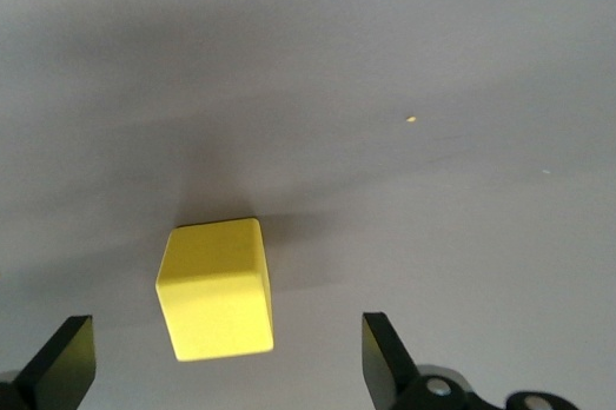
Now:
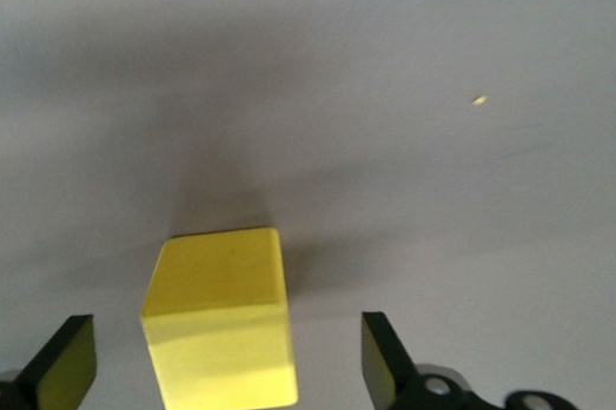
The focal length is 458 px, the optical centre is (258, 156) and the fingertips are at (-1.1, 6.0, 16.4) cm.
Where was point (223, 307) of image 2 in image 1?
[217, 278]
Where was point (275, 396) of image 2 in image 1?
[256, 344]
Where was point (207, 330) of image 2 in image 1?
[206, 295]
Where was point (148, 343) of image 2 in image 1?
[162, 304]
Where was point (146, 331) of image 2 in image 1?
[160, 296]
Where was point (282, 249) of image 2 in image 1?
[262, 234]
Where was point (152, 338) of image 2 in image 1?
[164, 301]
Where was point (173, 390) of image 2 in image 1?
[181, 340]
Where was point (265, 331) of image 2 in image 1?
[248, 295]
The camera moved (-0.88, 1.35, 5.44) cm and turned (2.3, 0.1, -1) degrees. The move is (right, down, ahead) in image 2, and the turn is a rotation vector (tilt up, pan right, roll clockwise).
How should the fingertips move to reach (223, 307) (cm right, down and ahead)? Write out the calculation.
In image 1: (217, 278)
Lens distortion: small
Without the rotation = (217, 278) rotated by (-2.3, -0.1, 1) degrees = (213, 297)
Parallax in x = 213 − 223 = -10 px
Pixels from centre = 213 − 258 = -45 px
Depth = (focal length × move right − pixels from centre × move ahead) ÷ parallax = (458 × (-0.88) − (-45) × 5.44) ÷ (-10) = (-403.04 − (-244.8)) ÷ (-10) = -158.24 ÷ (-10) = 15.8 cm
Right of the camera = (x − centre x) × depth ÷ focal length = (223 − 258) × 15.8 ÷ 458 = -1.2 cm
Down from the camera = (y − centre y) × depth ÷ focal length = (307 − 156) × 15.8 ÷ 458 = 5.2 cm
Offset = (right, down, depth) − fingertips = (-1.2, 5.2, 15.8) − (-1.1, 6.0, 16.4) = (-0.1, -0.8, -0.6) cm
Between the fingers? yes
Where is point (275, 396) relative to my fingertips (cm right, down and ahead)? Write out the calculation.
In image 1: (256, 344)
Lens distortion: small
Without the rotation = (256, 344) rotated by (-2.3, -0.1, 1) degrees = (252, 366)
Parallax in y = 366 − 396 = -30 px
Pixels from centre = 366 − 156 = 210 px
Depth = (focal length × move down − pixels from centre × move ahead) ÷ parallax = (458 × 1.35 − 210 × 5.44) ÷ (-30) = (618.3 − 1142.4) ÷ (-30) = -524.1 ÷ (-30) = 17.5 cm
Right of the camera = (x − centre x) × depth ÷ focal length = (275 − 258) × 17.5 ÷ 458 = 0.6 cm
Down from the camera = (y − centre y) × depth ÷ focal length = (396 − 156) × 17.5 ÷ 458 = 9.2 cm
Offset = (right, down, depth) − fingertips = (0.6, 9.2, 17.5) − (-1.1, 6.0, 16.4) = (1.7, 3.2, 1.1) cm
Between the fingers? no
